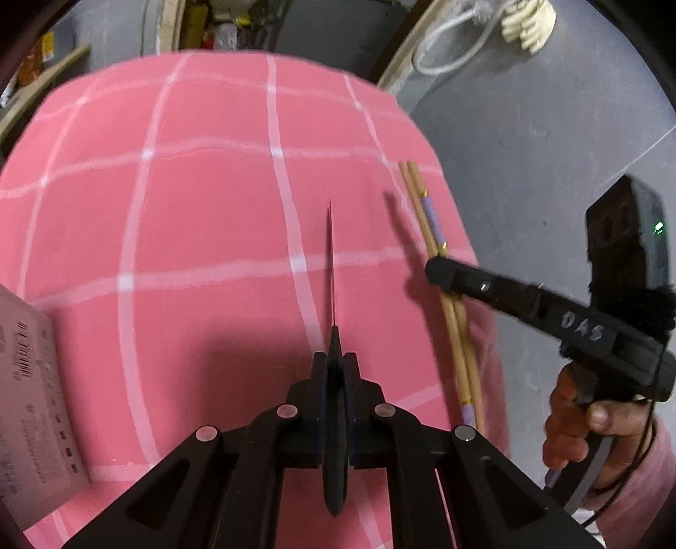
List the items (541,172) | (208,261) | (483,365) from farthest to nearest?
1. (541,172)
2. (483,365)
3. (208,261)

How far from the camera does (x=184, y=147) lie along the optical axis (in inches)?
6.01

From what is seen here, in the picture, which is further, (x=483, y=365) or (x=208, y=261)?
(x=483, y=365)

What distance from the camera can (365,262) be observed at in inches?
7.17

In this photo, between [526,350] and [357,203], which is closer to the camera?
[357,203]

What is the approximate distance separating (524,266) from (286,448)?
654 mm

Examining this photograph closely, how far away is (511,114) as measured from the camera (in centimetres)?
42.3

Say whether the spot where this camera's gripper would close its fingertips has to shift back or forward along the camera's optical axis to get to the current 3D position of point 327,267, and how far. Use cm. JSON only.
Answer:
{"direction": "forward", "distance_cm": 4.0}

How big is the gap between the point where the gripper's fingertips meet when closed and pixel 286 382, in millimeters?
31

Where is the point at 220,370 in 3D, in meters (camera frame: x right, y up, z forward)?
(-0.061, -0.041, 0.126)

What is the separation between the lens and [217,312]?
136mm

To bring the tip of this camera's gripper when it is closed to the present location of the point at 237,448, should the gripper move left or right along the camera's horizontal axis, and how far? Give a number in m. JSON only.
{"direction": "left", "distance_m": 0.029}

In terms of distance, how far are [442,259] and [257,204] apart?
0.126 m

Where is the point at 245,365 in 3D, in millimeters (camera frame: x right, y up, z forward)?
(-48, -39, 133)

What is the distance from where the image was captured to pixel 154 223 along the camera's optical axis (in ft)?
0.436

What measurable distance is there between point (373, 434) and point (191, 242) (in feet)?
0.466

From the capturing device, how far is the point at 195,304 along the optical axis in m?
0.131

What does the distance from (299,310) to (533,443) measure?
0.774m

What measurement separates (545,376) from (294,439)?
692 millimetres

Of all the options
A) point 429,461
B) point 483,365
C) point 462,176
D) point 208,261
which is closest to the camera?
point 429,461

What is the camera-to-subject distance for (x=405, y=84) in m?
0.633

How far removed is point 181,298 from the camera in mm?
129

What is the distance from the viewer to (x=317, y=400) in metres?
0.086

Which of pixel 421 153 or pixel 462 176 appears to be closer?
pixel 421 153

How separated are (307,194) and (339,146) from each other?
2.93 inches

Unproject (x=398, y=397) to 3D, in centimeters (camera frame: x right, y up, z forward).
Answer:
(4.3, -6.9, 16.0)

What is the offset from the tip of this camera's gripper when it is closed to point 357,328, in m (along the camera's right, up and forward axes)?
(0.015, 0.013, 0.034)
